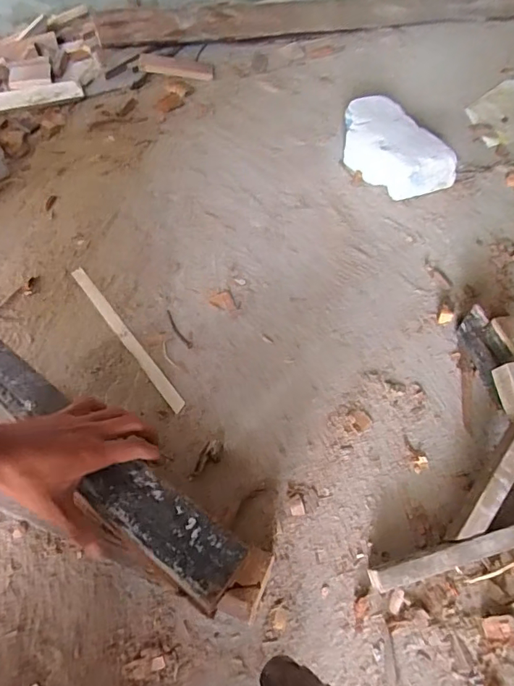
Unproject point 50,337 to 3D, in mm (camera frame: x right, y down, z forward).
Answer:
(-276, -7, 625)

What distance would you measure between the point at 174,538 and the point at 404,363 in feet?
1.21

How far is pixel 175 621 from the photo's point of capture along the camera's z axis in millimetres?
446

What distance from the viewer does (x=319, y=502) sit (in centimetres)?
51.2

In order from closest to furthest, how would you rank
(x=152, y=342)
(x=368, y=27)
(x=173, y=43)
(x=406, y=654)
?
1. (x=406, y=654)
2. (x=152, y=342)
3. (x=173, y=43)
4. (x=368, y=27)

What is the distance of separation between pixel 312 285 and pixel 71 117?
1.958 feet

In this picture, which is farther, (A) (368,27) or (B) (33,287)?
(A) (368,27)

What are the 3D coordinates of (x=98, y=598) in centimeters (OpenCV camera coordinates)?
(-15.5, 25.0, 45.7)

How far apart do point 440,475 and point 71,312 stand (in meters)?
0.52

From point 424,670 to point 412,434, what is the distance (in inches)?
9.21

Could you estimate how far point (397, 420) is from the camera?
0.57m

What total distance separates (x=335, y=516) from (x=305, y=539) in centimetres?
4.1

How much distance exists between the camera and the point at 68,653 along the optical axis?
43.2 centimetres

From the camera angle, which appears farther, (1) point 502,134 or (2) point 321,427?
(1) point 502,134

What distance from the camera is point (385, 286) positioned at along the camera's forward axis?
0.69 meters

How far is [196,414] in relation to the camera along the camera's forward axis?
22.20 inches

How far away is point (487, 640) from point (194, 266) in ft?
1.85

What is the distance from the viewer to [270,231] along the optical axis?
0.74 m

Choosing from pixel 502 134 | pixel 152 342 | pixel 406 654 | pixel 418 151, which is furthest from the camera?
pixel 502 134

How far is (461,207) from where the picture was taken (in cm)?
78.5

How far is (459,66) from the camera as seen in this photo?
103.1 centimetres

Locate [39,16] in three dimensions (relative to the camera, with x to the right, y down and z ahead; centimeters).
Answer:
(-45.4, -68.0, 97.4)

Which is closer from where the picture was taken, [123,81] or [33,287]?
[33,287]
